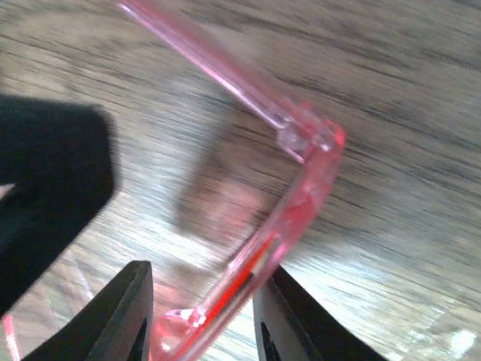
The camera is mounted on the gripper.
[INFO] the reddish-pink translucent thin-framed sunglasses at (306, 155) horizontal offset from tool tip: right 1.0 in
[INFO] TCP vertical move in camera frame for the reddish-pink translucent thin-framed sunglasses at (306, 155): up
[INFO] the reddish-pink translucent thin-framed sunglasses at (306, 155) approach depth from the jaw tips: 0.3 in
